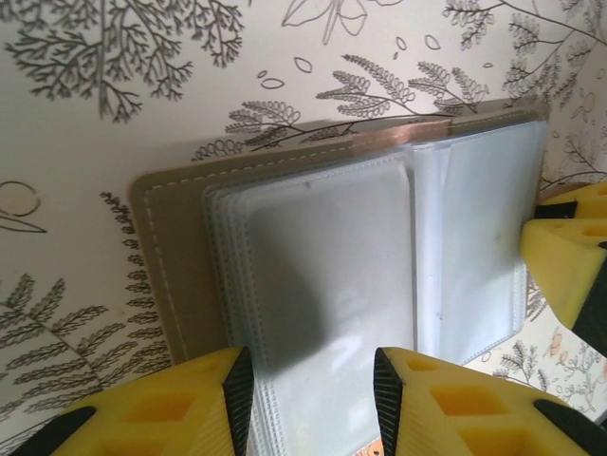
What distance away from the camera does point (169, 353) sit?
0.318ft

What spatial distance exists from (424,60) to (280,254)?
0.256ft

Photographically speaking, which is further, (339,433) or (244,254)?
(339,433)

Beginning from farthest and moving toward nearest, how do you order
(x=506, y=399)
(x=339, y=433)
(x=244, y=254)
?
(x=339, y=433), (x=244, y=254), (x=506, y=399)

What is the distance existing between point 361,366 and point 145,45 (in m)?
0.104

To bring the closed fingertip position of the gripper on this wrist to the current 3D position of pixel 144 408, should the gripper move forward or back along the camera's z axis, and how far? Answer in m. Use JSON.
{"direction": "back", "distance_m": 0.026}

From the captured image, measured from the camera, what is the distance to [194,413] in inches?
2.40

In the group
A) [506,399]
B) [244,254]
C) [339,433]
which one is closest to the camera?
[506,399]

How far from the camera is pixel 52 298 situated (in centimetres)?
8.0

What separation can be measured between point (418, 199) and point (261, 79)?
0.187ft

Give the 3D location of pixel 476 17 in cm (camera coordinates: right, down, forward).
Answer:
(5.7, -7.1, 12.3)

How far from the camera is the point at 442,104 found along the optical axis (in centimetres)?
12.5

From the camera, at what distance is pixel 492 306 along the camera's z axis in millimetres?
153

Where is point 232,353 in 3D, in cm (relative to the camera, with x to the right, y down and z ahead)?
(-1.7, 2.8, 8.4)

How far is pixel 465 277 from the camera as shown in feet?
0.449

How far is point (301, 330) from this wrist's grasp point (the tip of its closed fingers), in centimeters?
1.0

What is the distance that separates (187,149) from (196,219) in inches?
0.66

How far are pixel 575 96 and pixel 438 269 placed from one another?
0.111 m

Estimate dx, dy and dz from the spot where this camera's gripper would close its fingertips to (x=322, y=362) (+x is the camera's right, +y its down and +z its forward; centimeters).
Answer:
(0.3, 0.4, 1.3)

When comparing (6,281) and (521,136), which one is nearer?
(6,281)

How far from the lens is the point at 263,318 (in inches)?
3.67

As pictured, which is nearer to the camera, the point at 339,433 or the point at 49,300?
the point at 49,300

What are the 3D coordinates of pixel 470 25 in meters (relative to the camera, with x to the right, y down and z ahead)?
(0.055, -0.068, 0.122)

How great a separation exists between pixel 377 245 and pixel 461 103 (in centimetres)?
6.3

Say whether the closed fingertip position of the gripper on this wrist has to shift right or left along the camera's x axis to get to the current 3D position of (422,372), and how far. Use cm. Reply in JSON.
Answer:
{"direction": "right", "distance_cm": 2.1}

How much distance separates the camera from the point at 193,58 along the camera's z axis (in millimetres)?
83

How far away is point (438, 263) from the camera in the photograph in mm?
125
